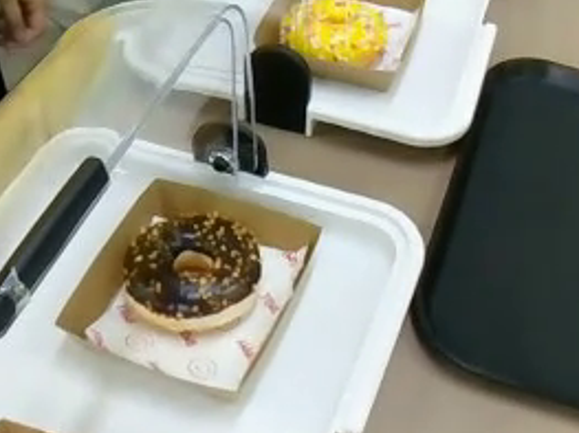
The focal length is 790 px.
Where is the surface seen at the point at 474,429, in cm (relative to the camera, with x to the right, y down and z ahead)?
(11.9, 13.2, 48.0)

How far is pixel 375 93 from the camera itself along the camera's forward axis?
26.41 inches

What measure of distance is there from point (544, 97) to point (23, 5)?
48.3cm

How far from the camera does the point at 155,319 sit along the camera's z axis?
49.9 cm

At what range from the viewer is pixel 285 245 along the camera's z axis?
558 millimetres

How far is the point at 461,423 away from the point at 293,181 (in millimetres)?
212

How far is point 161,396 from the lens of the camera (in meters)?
0.484

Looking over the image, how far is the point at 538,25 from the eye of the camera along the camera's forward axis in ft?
2.514

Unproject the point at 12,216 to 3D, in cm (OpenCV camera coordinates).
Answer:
(-20.8, -0.2, 57.1)

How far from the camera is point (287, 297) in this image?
535mm

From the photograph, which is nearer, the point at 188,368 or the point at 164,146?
the point at 188,368

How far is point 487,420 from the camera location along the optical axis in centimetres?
48.4

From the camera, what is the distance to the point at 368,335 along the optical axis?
19.66 inches

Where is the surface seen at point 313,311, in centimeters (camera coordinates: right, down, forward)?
(1.7, 6.3, 52.8)

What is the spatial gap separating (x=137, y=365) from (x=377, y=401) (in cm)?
15.4

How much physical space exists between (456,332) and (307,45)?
0.294 meters

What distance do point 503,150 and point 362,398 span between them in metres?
0.274

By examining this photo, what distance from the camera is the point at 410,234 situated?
0.549 meters

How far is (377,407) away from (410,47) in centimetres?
35.1
